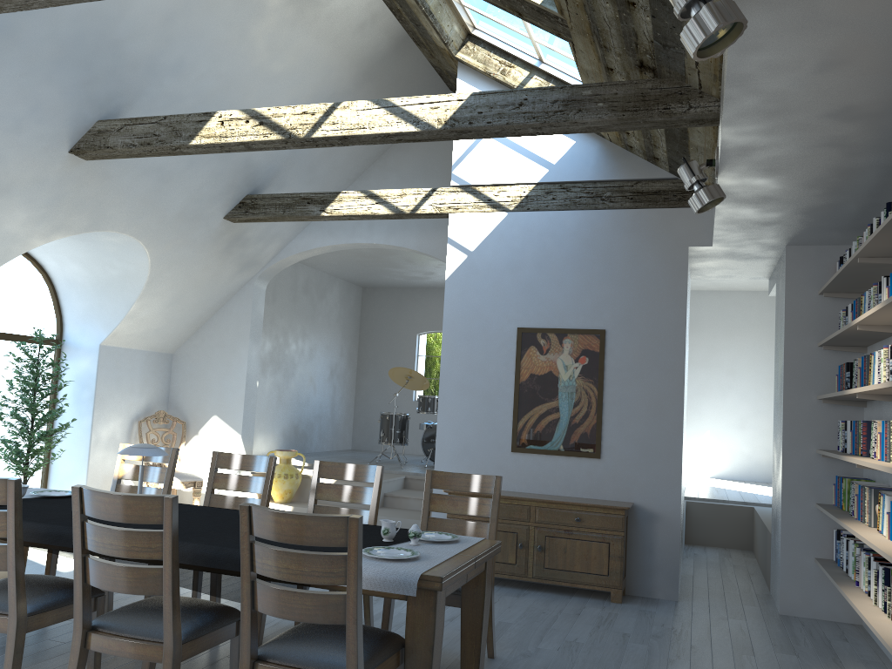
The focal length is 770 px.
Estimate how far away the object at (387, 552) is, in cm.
328.2
